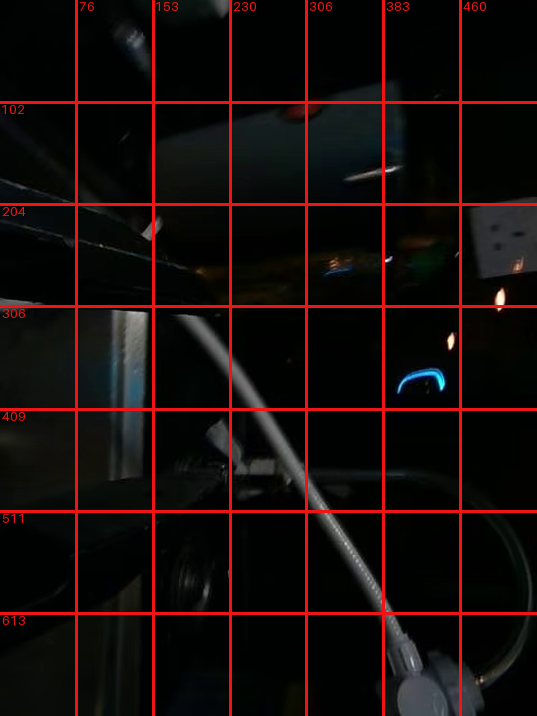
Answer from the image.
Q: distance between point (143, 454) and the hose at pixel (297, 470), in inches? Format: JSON {"value_in": 6.4}
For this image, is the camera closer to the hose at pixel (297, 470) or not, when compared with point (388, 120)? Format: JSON {"value": true}
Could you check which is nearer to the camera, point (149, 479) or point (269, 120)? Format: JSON {"value": "point (149, 479)"}
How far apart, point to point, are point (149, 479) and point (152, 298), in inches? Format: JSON {"value_in": 1.8}
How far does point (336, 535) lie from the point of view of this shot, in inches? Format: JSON {"value_in": 12.6}
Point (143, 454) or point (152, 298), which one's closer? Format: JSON {"value": "point (152, 298)"}
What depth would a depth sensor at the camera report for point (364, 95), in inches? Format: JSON {"value_in": 15.6}
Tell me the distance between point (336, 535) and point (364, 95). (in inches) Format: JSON {"value_in": 14.6}
